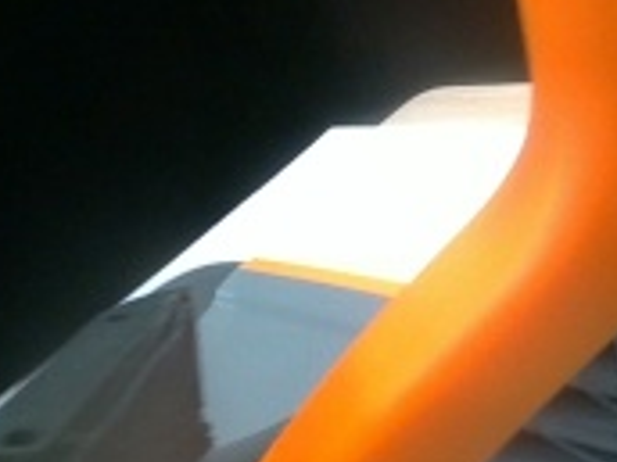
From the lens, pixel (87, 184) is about one hundred twenty centimetres away.
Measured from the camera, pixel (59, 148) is one hundred eighteen centimetres away.
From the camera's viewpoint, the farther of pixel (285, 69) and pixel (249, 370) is pixel (285, 69).
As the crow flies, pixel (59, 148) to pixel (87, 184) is six centimetres.
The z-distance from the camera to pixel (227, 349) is forty centimetres.
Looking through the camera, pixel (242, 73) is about one hundred thirty-four centimetres away.
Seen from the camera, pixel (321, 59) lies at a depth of one hundred forty-two centimetres.
